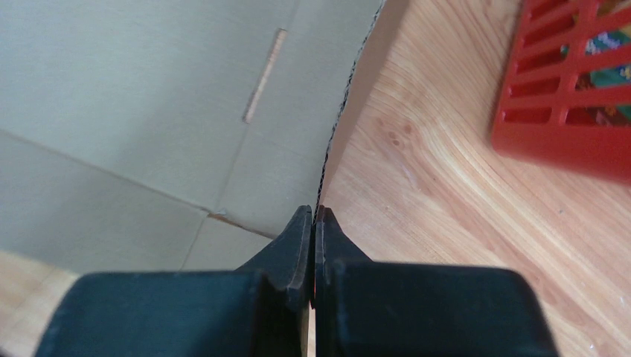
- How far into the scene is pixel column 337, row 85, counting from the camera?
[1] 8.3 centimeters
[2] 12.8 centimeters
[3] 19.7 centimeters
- 3
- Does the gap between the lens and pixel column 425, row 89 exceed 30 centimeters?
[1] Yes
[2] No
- 2
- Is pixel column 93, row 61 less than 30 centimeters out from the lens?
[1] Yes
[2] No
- 1
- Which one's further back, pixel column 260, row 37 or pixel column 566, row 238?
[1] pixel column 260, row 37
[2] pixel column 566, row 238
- 2
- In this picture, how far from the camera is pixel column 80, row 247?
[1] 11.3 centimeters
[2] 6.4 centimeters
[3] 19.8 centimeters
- 3
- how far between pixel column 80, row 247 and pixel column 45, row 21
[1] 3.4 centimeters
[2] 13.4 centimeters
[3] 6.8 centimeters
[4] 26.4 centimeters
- 2
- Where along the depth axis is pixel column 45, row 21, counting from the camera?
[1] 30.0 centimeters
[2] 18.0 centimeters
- 2
